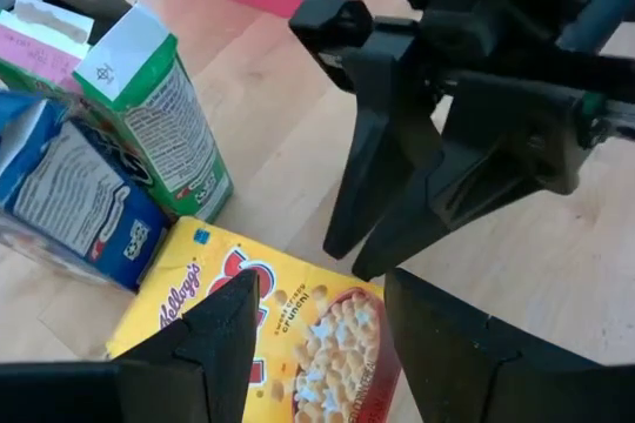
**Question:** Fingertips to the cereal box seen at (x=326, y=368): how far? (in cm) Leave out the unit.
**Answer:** 6

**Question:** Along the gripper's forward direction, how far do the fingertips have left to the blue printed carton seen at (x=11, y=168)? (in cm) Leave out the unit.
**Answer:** 2

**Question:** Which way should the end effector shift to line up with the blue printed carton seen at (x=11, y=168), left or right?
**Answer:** left

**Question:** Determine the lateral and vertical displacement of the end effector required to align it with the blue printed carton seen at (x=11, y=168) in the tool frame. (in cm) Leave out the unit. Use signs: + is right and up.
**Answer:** [-10, 3]

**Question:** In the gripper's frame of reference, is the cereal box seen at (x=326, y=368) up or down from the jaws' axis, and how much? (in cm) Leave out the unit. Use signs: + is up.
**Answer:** -5

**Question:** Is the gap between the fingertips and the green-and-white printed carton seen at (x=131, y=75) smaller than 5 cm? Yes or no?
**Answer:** No

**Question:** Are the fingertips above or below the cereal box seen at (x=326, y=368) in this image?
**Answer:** Above

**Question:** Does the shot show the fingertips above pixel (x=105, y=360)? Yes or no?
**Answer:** Yes

